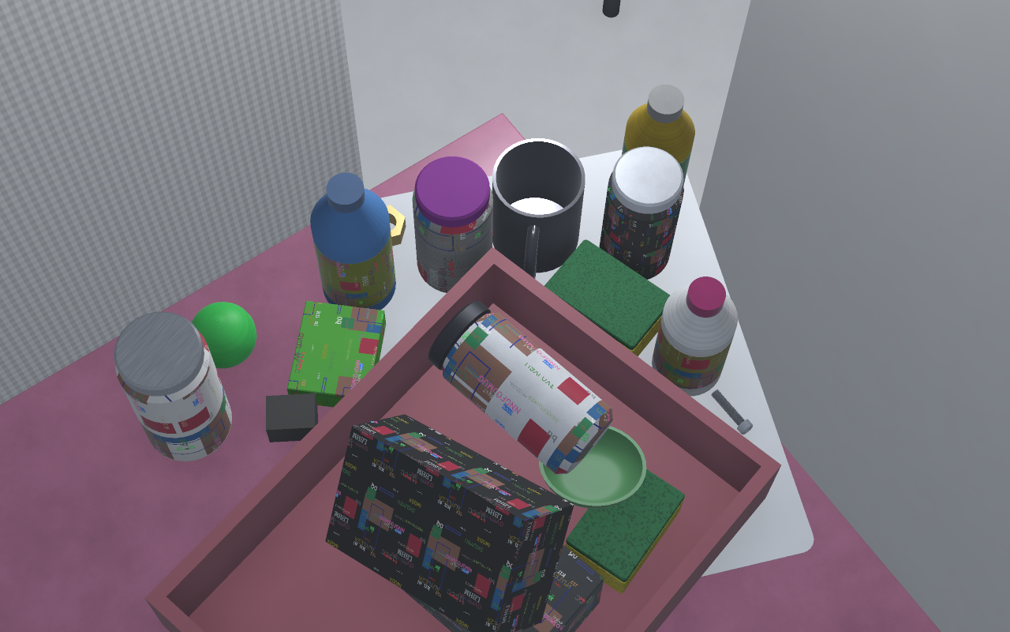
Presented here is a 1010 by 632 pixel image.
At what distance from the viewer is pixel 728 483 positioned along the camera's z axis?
126.8 centimetres

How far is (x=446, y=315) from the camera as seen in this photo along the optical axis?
1.261m

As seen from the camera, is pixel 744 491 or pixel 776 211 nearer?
pixel 744 491

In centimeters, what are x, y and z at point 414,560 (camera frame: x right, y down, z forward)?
(-6.5, 17.6, 109.6)

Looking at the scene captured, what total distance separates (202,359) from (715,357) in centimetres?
41.1

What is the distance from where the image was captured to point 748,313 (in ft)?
6.633

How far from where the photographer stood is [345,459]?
44.41 inches

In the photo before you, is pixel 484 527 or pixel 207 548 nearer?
pixel 484 527

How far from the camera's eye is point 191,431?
3.998ft

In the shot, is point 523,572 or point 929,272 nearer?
point 523,572

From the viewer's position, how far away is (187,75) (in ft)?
5.439

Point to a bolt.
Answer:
(732, 413)

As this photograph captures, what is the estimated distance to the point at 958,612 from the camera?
1.962 m

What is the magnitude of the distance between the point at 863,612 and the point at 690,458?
0.610 feet

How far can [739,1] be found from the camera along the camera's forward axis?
2545 millimetres

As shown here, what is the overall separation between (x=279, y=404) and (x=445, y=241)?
19.3cm

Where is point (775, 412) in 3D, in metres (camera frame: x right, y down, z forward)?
(0.376, 0.135, 2.121)

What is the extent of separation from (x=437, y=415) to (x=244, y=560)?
200 millimetres
